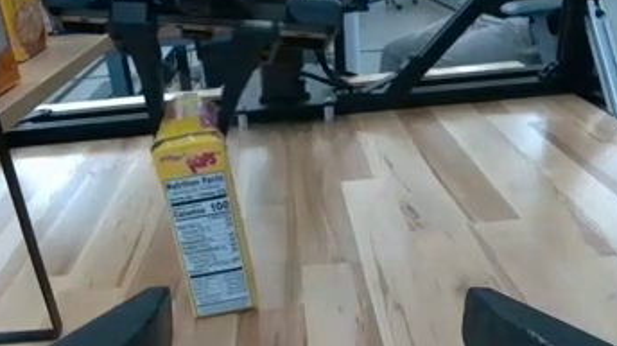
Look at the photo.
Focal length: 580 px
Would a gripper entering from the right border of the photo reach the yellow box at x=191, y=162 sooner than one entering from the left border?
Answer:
no
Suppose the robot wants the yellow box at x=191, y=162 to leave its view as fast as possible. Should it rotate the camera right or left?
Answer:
right
